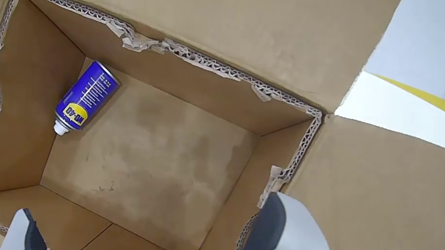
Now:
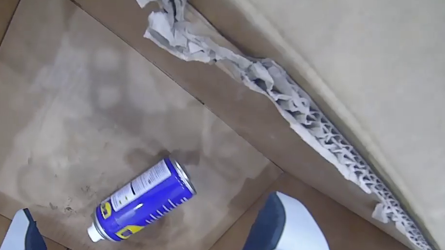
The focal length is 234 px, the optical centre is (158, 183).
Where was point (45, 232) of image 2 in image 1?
[98, 209]
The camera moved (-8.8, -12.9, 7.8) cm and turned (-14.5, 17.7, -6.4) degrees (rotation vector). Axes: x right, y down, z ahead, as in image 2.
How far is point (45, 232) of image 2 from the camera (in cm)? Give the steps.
Same point in image 1: (98, 209)
Lens distortion: small
Corrected for the turn = (98, 209) rotated by (14.5, -17.7, 6.4) degrees = (11, 136)
Disparity in y = 136 - 232 = -96 px
Pixels from centre = 136 - 183 = -47 px
Depth = (focal length * move down - pixels from centre * move ahead) / disparity = (234 * (-12.9) - (-47) * 7.8) / (-96) = (-3018.6 - (-366.6)) / (-96) = -2652 / (-96) = 27.6 cm
